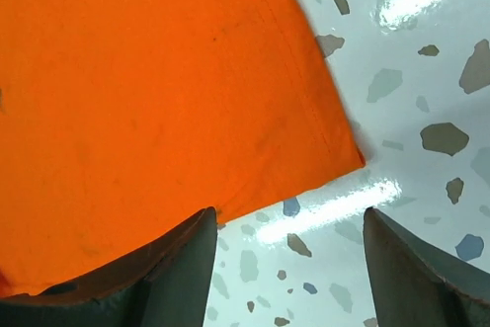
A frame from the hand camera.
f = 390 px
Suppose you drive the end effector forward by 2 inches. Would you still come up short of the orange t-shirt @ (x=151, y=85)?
Yes.
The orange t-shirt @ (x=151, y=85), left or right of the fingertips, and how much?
The side-to-side move that centers the gripper on the orange t-shirt @ (x=151, y=85) is 8.9 centimetres to the left.
